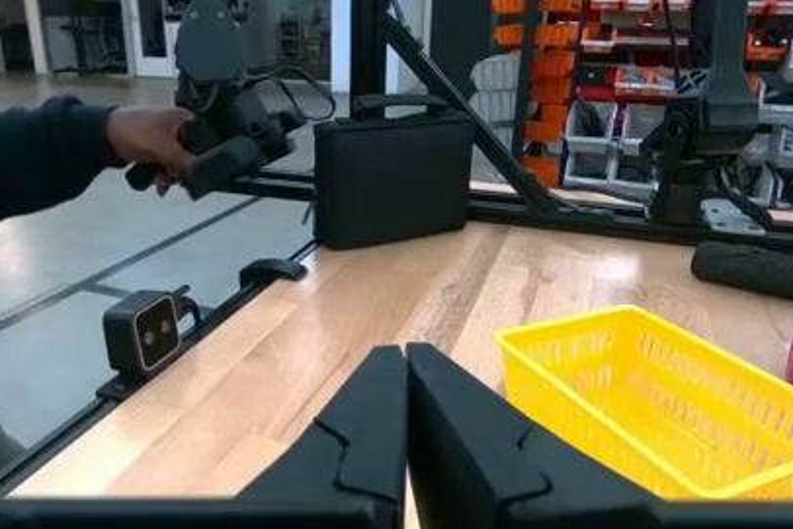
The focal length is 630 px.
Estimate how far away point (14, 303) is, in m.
2.23
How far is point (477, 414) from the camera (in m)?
0.07
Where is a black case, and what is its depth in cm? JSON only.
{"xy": [389, 161], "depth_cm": 67.9}
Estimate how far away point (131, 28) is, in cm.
471.1
